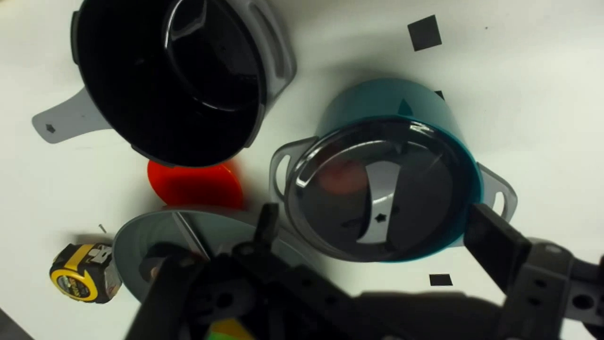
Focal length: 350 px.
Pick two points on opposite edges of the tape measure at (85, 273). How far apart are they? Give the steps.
Physical size ≈ 7.2 cm
Edges: (84, 244), (86, 302)
Size in pixels = √((86 − 84)² + (302 − 244)²) = 58 px
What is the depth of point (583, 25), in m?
0.216
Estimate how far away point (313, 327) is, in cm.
8.1
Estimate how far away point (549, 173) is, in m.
0.276
